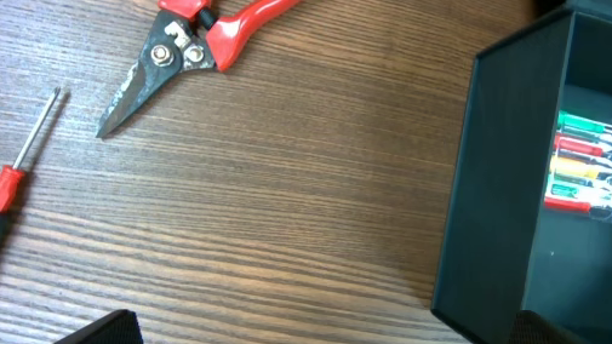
Depth of point (318,74) from the viewer? Report lengths in inches. 10
What is the depth value of point (498,51)? Report lengths in inches. 10
Please report the distance between the lens and point (234,122). Report lengths in inches. 10
Could you work out the distance between point (568,263) and point (318,74)? Report lengths in inches. 9
How far from the camera would you say point (153,81) is? Report lengths in inches. 9
What's the camera's distance to point (119,305)? Report lengths in inches. 9
Measure how far point (195,280) and point (119,305) are from each other. Report lengths in inches. 2
In this picture, how far from the camera is point (195,280)? Report lengths in inches. 9
